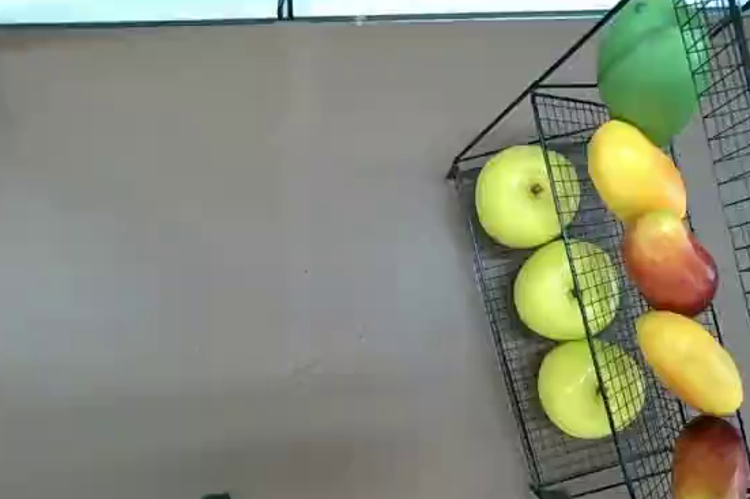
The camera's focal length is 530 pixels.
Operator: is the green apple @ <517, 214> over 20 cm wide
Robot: No.
